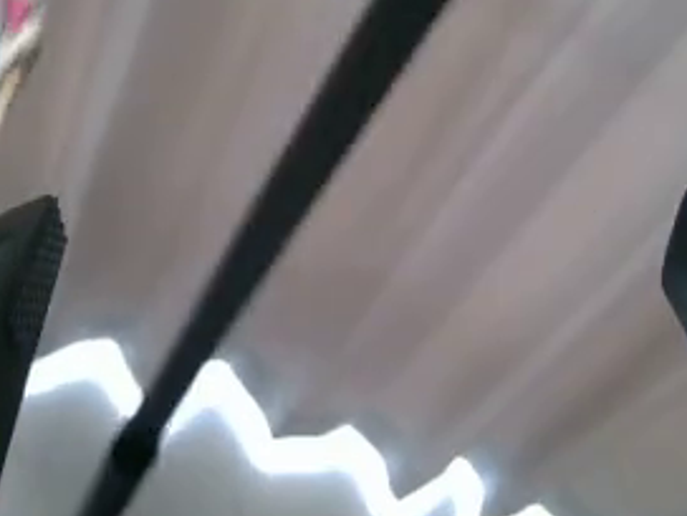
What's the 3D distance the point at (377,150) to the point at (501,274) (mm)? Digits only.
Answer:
253
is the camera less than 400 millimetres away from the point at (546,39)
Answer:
No
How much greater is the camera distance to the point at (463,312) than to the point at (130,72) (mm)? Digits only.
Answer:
222
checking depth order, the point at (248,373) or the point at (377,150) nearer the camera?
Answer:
point at (377,150)
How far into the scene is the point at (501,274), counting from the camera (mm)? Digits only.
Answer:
1076
